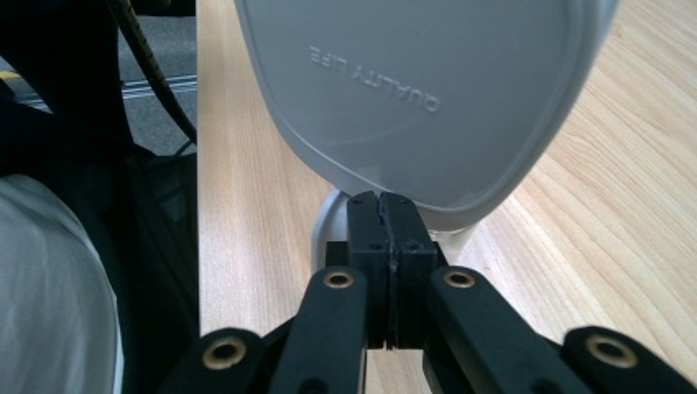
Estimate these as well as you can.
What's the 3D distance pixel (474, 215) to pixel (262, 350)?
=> 73 mm.
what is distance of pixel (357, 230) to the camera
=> 90 mm.
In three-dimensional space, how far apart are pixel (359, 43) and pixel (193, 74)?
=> 1468 mm.
